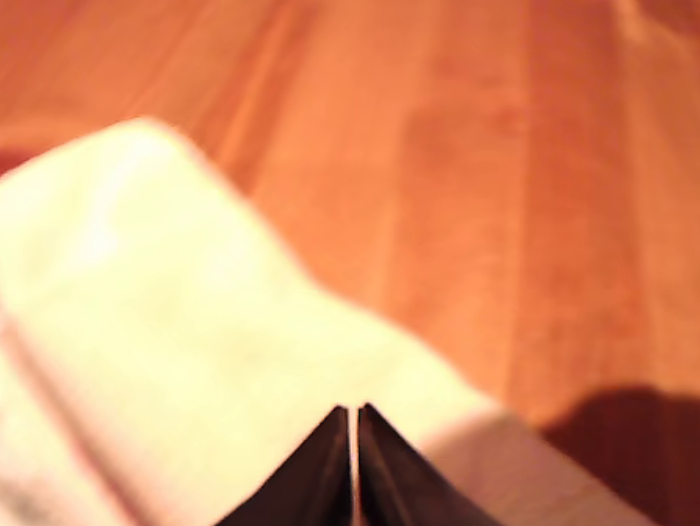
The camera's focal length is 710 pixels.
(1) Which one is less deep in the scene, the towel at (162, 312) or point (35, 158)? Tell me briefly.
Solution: I'd say the towel at (162, 312).
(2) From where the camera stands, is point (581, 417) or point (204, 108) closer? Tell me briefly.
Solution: It's point (581, 417).
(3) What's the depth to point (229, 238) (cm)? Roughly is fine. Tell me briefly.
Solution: It's roughly 23 cm from the lens.
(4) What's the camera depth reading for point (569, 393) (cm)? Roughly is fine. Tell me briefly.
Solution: Looks like 22 cm.
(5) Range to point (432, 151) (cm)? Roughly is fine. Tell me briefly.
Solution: Estimated at 28 cm.
